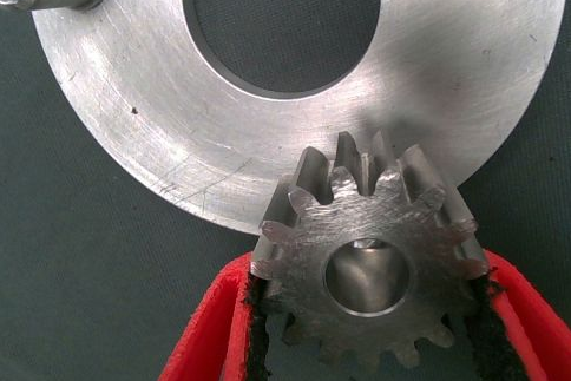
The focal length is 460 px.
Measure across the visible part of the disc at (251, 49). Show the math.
True size ≈ 13.2 cm
Edge pixels: (44, 49), (552, 49)
Size in the image = 552 − 44 = 508 px
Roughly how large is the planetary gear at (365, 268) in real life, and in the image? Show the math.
True size ≈ 4.5 cm
Edge pixels: (333, 361), (409, 148)
Size in the image = √((409 − 333)² + (361 − 148)²) = 226 px
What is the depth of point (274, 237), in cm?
7.8
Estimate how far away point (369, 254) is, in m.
0.083
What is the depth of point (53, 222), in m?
0.151
